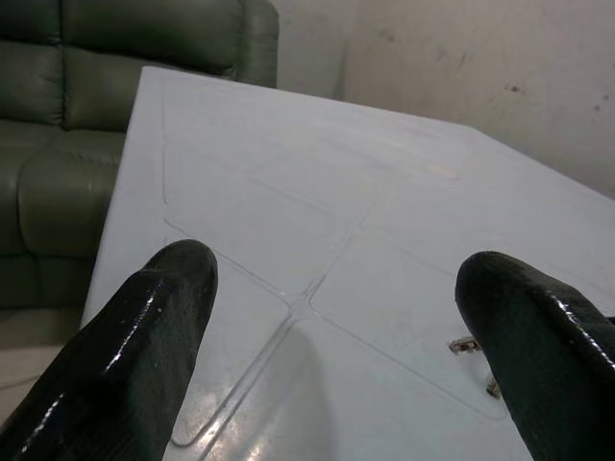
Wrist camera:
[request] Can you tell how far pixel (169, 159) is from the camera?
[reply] about 33.6 cm
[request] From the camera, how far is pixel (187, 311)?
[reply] about 8.1 cm
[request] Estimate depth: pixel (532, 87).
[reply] about 90.9 cm
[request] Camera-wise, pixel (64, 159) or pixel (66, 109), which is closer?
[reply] pixel (64, 159)
